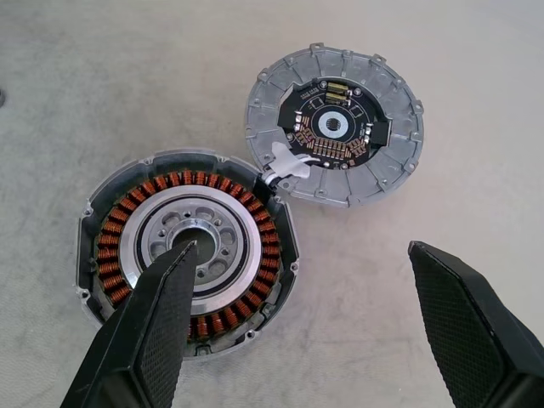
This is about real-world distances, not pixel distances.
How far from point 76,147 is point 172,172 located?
0.201ft

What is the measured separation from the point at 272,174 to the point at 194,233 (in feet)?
0.144

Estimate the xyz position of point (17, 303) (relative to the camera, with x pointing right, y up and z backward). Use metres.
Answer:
(-0.102, -0.041, -0.135)

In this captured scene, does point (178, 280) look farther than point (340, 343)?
No

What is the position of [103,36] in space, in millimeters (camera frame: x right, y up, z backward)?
(-103, 104, -208)

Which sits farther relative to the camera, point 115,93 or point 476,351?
point 115,93

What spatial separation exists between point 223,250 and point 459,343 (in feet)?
0.305

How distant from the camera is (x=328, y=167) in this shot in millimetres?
161

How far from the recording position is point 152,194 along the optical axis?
0.489 feet

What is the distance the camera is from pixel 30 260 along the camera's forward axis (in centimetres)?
14.4

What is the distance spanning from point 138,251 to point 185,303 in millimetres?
55

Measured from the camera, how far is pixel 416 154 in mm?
157

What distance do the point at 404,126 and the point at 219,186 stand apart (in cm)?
9.4

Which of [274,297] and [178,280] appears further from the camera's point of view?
[274,297]

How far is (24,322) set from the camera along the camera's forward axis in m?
0.133

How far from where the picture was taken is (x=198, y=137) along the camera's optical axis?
0.193m

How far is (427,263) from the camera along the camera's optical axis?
0.301 feet

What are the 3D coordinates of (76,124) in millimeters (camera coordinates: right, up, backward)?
(-103, 43, -180)

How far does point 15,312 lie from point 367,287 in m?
0.156

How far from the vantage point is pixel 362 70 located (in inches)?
6.78

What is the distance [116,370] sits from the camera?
2.28 inches
